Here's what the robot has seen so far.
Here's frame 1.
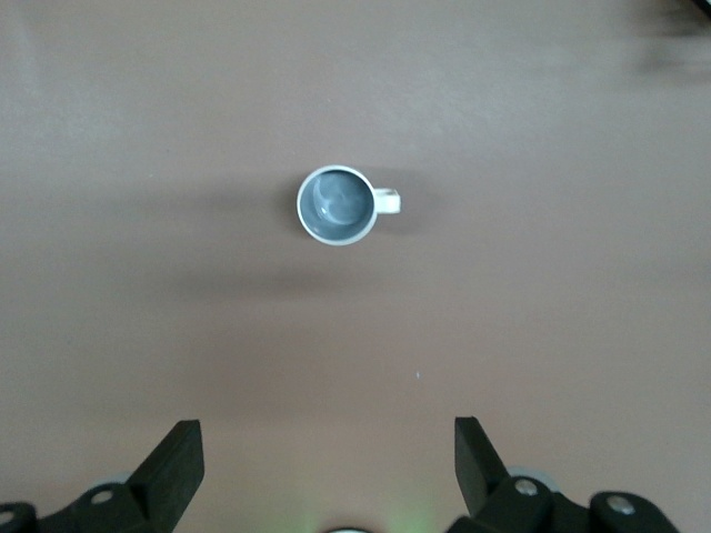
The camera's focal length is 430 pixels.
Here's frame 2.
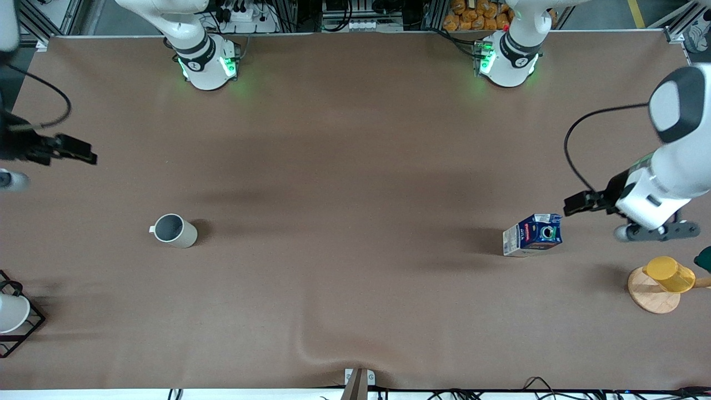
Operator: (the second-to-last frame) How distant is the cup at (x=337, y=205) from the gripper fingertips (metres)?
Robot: 0.396m
